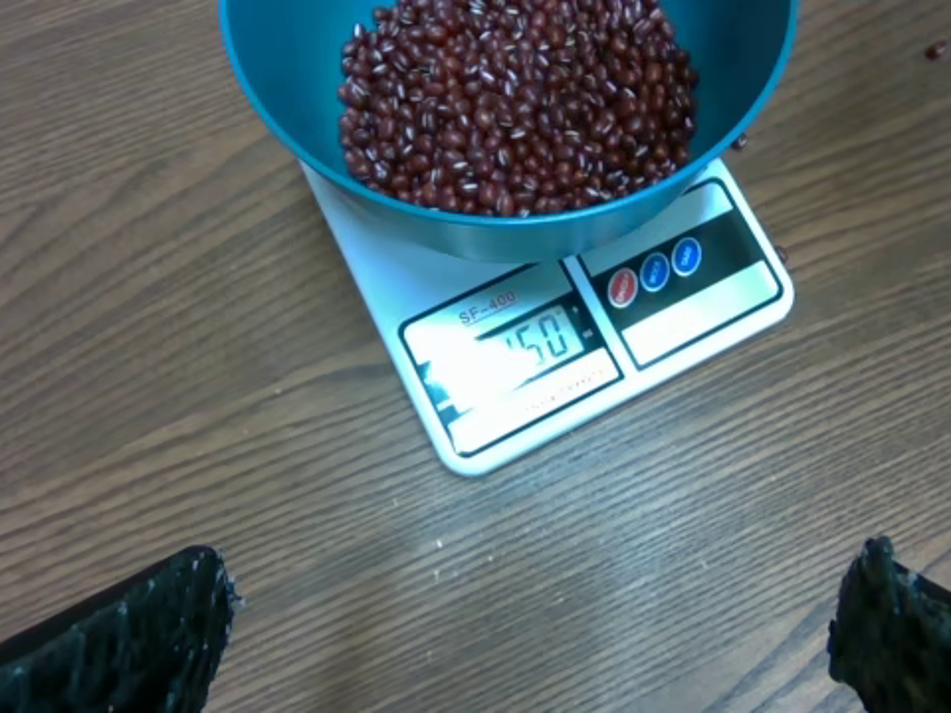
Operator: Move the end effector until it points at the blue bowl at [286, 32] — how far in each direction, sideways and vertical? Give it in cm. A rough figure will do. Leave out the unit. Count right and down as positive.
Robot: (-9, -8)
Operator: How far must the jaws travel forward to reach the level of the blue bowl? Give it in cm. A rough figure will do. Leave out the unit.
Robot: 17
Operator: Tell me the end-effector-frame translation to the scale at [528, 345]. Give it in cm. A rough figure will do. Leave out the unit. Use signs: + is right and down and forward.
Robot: (-1, 3, 15)
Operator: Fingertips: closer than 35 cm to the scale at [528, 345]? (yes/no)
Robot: yes
